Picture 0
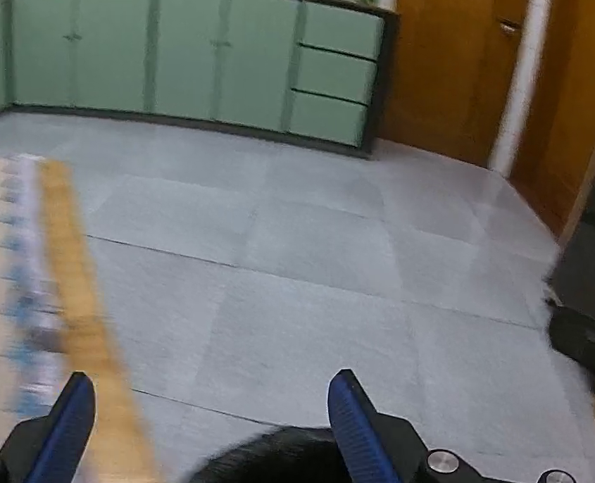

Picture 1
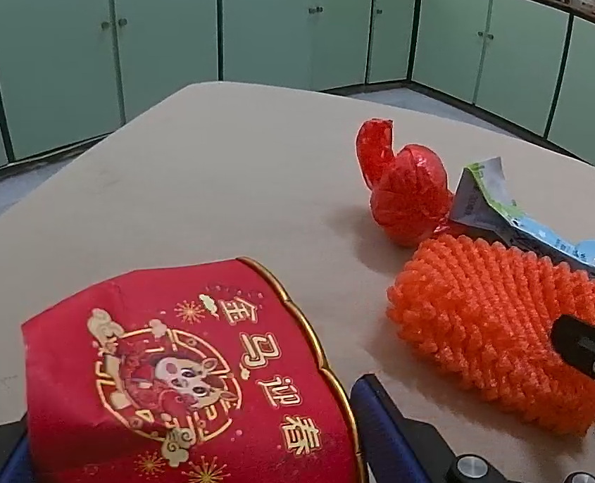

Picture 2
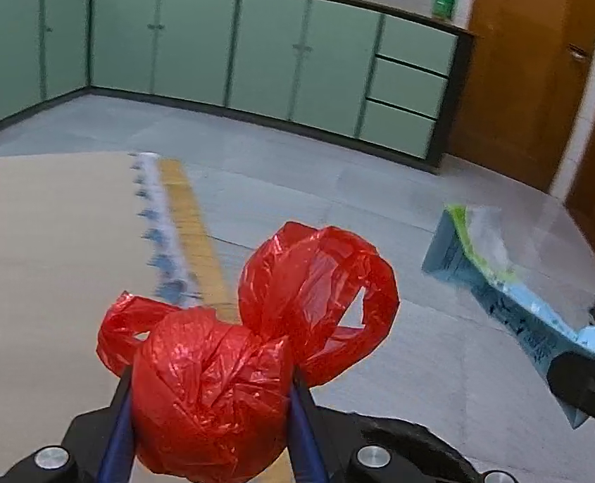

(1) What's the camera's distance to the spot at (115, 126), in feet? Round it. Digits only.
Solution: 6
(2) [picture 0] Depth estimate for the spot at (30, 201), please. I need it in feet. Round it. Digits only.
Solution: 1
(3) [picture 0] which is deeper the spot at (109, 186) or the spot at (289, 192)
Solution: spot at (289, 192)
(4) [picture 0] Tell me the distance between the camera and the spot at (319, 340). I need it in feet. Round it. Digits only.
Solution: 3
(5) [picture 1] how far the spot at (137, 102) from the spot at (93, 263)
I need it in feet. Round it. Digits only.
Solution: 5
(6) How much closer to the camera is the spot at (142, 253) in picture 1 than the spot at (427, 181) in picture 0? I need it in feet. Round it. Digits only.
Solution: 6
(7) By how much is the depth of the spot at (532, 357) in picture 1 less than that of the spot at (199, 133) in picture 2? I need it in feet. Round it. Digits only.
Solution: 6
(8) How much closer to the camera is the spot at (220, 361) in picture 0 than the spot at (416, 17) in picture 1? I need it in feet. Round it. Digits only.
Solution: 4
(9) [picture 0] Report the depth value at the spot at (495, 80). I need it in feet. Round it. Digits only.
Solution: 8
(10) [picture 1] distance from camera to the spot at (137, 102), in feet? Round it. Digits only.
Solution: 5
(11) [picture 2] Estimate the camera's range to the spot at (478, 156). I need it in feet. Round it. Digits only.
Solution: 8
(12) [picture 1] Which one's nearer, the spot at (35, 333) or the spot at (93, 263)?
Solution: spot at (35, 333)
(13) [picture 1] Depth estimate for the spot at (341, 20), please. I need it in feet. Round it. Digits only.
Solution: 6
